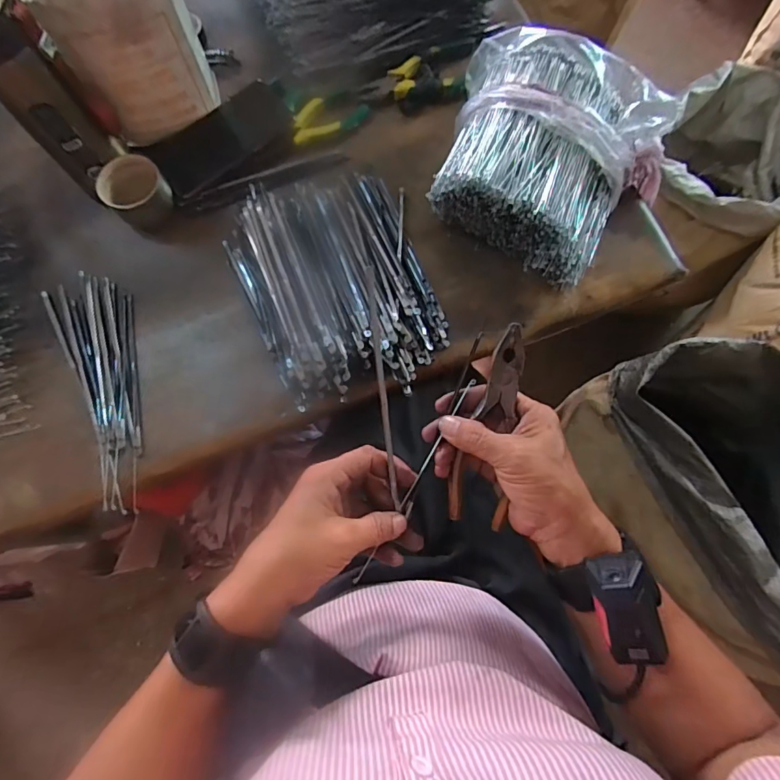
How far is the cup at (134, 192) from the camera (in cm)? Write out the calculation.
Edge pixels: (108, 163), (166, 221)
Actual span ≈ 8.7 cm
Span in the image = √((166 - 108)² + (221 - 163)²) = 82 px
Focal length ≈ 460 px
Distance = focal length × actual span / span in the image = 460 × 8.7 / 82 = 48.8 cm
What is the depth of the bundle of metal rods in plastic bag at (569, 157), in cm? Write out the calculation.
Edge pixels: (606, 49), (488, 245)
Actual span ≈ 23.4 cm
Span in the image = √((606 - 488)² + (245 - 49)²) = 229 px
Distance = focal length × actual span / span in the image = 460 × 23.4 / 229 = 47.0 cm
